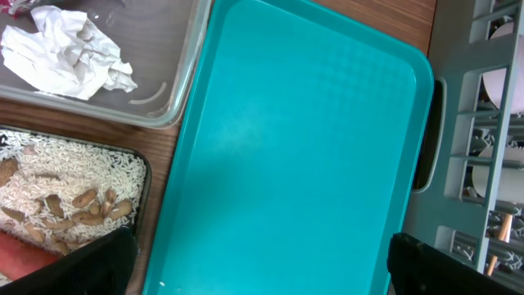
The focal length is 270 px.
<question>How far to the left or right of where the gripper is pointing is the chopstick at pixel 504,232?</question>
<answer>10.9in to the right</answer>
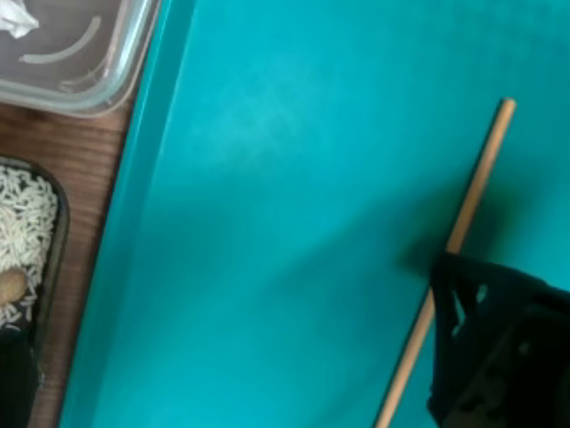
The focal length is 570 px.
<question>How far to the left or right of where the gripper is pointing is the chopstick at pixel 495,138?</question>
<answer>4.3in to the right</answer>
